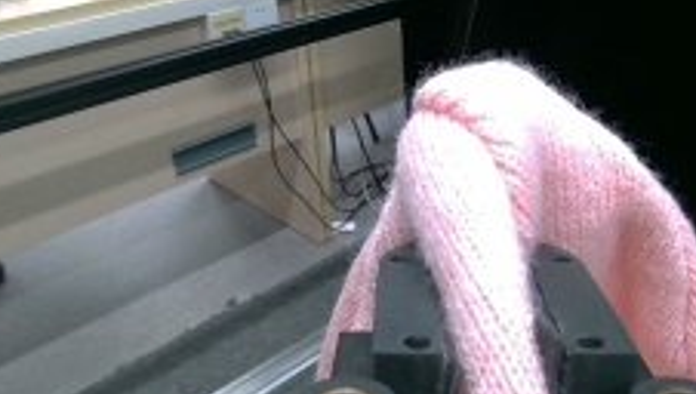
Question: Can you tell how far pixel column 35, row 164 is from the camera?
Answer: I'd say 50.6 inches.

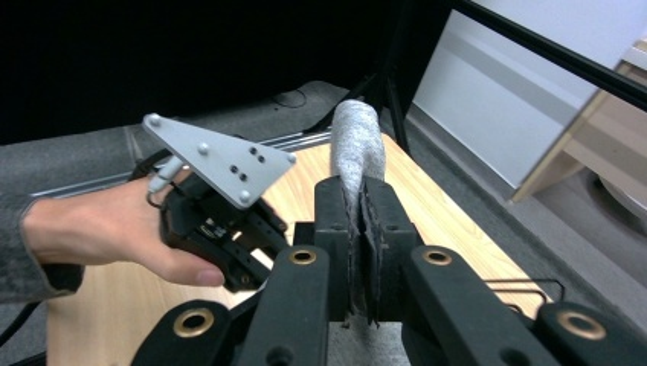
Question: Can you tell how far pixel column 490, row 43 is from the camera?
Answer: I'd say 54.1 inches.

